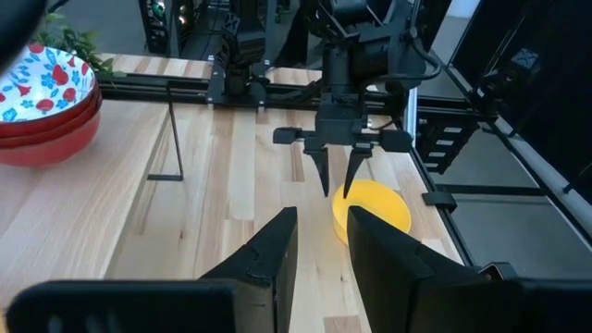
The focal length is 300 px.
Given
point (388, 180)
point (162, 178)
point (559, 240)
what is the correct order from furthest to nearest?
point (559, 240)
point (388, 180)
point (162, 178)

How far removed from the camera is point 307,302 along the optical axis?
0.384m

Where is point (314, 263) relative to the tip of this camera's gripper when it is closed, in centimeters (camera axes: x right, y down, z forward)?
(1.3, 11.4, 31.3)

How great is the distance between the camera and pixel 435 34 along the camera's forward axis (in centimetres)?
57.2

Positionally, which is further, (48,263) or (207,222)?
(207,222)

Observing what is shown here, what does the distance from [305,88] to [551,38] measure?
7.441ft

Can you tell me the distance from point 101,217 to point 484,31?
3104 millimetres

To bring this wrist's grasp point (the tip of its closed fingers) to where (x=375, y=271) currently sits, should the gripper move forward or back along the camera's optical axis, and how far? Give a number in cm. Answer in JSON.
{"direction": "back", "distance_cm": 2.9}

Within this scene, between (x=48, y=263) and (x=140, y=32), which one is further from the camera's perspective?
(x=140, y=32)

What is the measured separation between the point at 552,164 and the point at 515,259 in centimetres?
93.0

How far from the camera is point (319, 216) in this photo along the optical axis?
48.0 cm

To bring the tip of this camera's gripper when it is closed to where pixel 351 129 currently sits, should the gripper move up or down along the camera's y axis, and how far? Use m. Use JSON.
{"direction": "up", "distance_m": 0.065}

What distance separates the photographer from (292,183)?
522 millimetres

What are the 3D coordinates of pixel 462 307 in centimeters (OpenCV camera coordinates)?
(2.5, 2.1, 4.5)

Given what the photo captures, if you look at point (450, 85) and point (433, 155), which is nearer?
point (433, 155)

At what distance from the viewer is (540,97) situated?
2076mm

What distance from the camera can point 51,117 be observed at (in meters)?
0.240

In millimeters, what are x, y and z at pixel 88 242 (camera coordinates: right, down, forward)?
(-174, 61, 247)

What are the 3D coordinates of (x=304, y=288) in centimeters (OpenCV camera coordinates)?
(0.9, 15.8, 39.6)

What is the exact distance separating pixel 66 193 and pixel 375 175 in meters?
0.463

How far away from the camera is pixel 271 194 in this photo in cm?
49.9

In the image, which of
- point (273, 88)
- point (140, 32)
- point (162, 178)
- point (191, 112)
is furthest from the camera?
point (140, 32)

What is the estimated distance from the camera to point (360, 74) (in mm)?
370

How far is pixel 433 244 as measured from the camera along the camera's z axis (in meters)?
0.472

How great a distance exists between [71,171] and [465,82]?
10.067 feet

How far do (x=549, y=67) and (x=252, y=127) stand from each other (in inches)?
92.91

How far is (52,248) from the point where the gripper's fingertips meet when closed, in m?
0.250
